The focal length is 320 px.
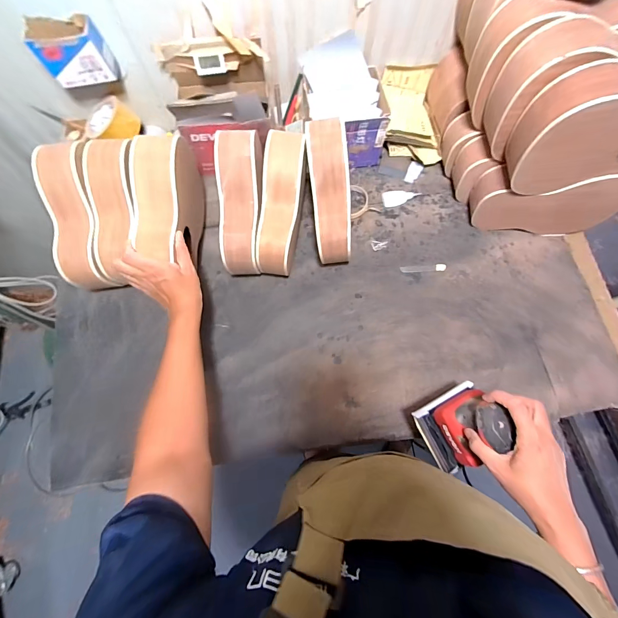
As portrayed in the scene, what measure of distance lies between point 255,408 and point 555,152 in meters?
0.677

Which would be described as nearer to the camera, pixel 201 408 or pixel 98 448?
pixel 201 408

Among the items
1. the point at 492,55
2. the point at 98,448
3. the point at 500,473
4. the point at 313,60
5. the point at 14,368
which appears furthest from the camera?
the point at 14,368

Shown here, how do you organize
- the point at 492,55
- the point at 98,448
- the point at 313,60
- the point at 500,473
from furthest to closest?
1. the point at 313,60
2. the point at 98,448
3. the point at 492,55
4. the point at 500,473

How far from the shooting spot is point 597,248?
155.7 centimetres

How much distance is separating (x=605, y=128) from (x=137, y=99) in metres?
0.874

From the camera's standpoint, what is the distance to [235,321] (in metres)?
0.699

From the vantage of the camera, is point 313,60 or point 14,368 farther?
point 14,368

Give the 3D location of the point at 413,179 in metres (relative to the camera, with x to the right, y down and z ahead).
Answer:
(0.258, -0.321, 0.794)

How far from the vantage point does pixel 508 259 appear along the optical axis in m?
0.737

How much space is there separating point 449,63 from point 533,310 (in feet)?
1.840

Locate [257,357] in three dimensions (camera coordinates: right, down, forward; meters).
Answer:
(-0.108, 0.103, 0.680)

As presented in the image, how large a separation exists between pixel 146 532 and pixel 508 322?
2.383 feet

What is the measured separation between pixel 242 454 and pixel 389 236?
0.562 metres

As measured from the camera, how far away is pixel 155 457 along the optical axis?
0.379 metres

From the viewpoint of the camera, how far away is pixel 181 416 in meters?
0.425

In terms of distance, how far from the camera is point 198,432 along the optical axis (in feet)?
1.404

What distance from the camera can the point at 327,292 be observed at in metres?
0.721

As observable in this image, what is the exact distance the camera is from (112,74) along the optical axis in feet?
2.022

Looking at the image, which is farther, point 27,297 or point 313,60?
point 27,297

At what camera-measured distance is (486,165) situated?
651 millimetres

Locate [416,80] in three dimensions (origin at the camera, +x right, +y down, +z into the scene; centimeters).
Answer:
(25.4, -54.0, 76.1)

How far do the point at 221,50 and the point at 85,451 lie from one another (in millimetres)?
812
